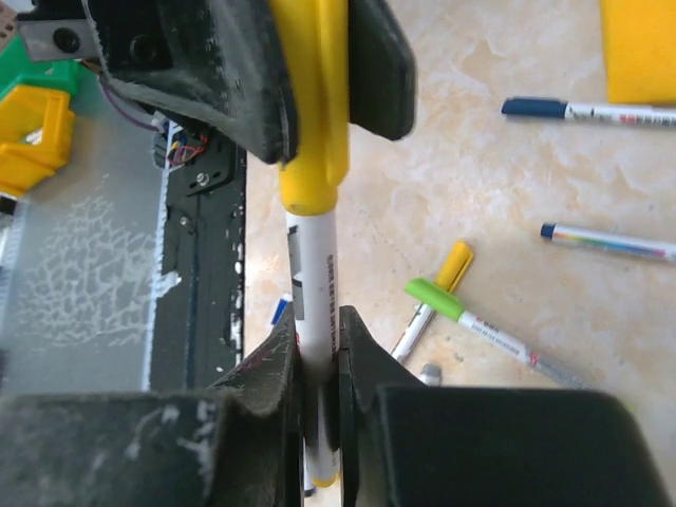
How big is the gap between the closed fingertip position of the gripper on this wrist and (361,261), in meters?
0.184

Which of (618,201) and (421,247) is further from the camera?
(421,247)

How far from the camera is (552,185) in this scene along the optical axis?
0.893 feet

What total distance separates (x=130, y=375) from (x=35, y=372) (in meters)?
0.196

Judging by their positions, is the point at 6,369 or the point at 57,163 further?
the point at 57,163

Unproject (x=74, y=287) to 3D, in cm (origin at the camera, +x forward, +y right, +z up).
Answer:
(53.0, -34.1, -4.0)

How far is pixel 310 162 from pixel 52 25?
3.37 inches

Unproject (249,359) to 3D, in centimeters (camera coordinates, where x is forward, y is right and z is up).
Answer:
(9.5, -2.0, -2.4)

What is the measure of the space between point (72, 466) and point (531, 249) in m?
0.279

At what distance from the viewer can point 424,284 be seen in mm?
277

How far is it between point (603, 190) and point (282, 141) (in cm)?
26.0

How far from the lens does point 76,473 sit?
0.030 meters

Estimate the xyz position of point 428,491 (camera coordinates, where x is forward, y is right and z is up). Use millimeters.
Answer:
(34, 7, -19)

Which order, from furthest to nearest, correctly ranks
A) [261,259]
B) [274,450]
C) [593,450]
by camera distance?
[261,259]
[274,450]
[593,450]

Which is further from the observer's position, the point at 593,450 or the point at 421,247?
the point at 421,247

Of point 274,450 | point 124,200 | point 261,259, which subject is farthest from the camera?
point 124,200

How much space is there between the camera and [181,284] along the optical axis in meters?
0.427

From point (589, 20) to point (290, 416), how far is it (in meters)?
0.345

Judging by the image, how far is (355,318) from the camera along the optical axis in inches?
5.02

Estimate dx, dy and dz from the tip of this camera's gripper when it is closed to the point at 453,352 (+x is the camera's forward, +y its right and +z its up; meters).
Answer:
(0.126, 0.081, -0.043)

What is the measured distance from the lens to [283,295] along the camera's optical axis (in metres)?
0.351

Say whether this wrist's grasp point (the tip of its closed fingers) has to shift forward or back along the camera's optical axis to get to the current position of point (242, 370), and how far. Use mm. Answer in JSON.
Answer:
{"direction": "back", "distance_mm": 60}

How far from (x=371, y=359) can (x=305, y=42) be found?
0.215 ft

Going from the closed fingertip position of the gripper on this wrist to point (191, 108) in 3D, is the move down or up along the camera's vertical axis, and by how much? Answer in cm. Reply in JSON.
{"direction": "up", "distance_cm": 5.1}

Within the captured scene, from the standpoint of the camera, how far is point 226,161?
43.9 centimetres

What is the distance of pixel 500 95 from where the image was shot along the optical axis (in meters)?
0.310

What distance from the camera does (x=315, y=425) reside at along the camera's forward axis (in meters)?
0.112
